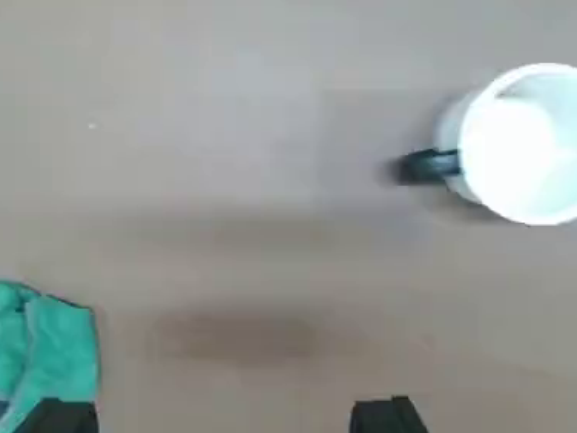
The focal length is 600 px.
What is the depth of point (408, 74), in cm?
43.8
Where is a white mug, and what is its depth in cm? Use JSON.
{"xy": [540, 145], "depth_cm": 40.8}
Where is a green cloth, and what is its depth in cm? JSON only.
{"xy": [22, 355], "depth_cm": 43.9}
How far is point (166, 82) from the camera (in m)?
0.442
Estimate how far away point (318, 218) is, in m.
0.452
